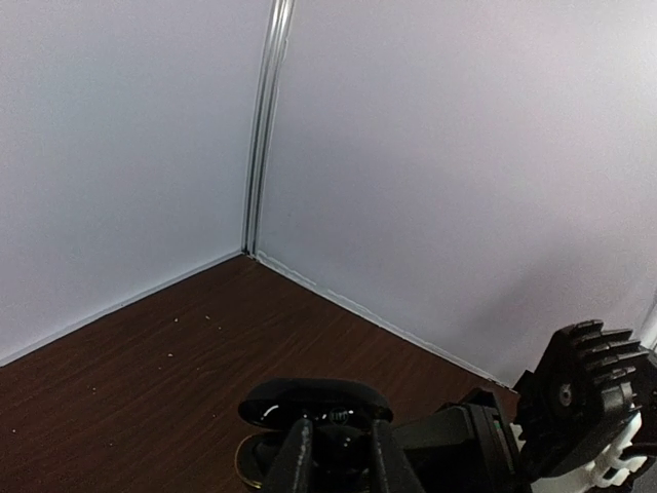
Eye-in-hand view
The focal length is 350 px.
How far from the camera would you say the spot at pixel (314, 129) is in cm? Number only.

67.8

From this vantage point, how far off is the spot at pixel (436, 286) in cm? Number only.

64.4

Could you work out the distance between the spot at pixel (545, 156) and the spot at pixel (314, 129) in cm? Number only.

44.5

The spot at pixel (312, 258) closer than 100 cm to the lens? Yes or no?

Yes.

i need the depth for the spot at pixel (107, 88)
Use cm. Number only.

40.9

